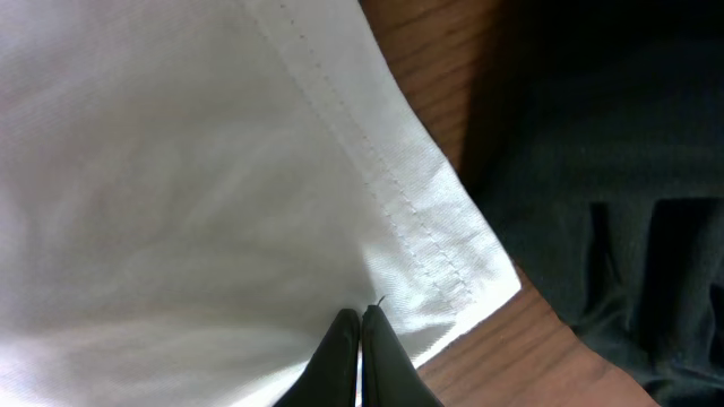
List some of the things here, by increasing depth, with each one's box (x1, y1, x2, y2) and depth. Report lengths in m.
- white cloth: [0, 0, 519, 407]; 0.079 m
- black cloth: [471, 1, 724, 407]; 0.080 m

